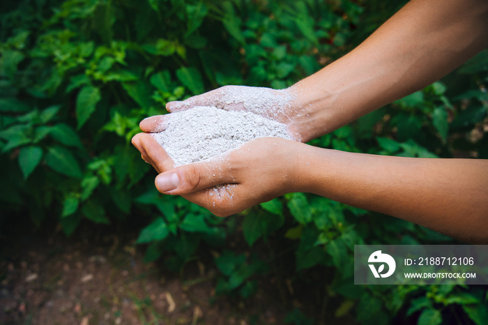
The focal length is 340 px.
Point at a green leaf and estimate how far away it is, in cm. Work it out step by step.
Pixel: (86, 103)
Opposite edges: (78, 129), (93, 86)
Apparent span = sqrt((93 - 78)**2 + (129 - 86)**2) = 46 px
True span ~ 5.2 cm
Depth = focal length * true span / apparent span = 340 * 5.2 / 46 = 38.4 cm
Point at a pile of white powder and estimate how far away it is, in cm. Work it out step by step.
Pixel: (212, 132)
Opposite edges: (156, 139), (283, 124)
Apparent span = sqrt((283 - 156)**2 + (139 - 124)**2) = 128 px
True span ~ 12.1 cm
Depth = focal length * true span / apparent span = 340 * 12.1 / 128 = 32.1 cm
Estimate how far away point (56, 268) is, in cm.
51.1
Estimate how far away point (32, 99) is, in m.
0.47
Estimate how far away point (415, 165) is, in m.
0.28
